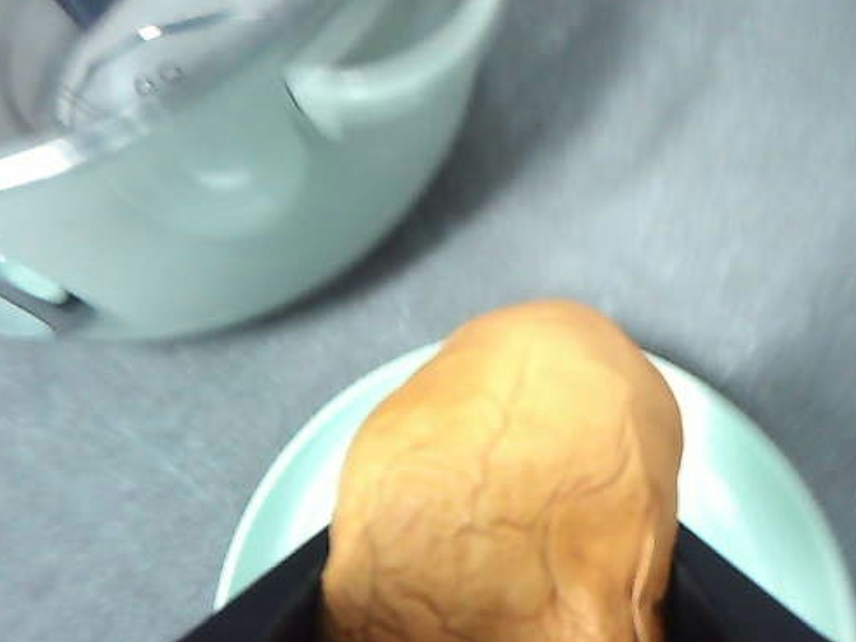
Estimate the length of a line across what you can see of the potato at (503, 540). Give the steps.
Actual size ~ 4.3 cm
Edges: (330, 533), (670, 548)
Size in pixels = sqrt((670 - 330)**2 + (548 - 533)**2) = 340 px
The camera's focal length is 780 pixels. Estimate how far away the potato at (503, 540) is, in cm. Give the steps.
Distance from the camera = focal length * actual size / size in pixels = 780 * 4.3 / 340 = 9.9 cm
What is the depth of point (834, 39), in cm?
31.6
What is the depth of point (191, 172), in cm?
20.7
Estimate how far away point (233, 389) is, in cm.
30.9
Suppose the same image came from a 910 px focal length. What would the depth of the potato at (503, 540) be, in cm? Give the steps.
Distance from the camera = focal length * actual size / size in pixels = 910 * 4.3 / 340 = 11.5 cm
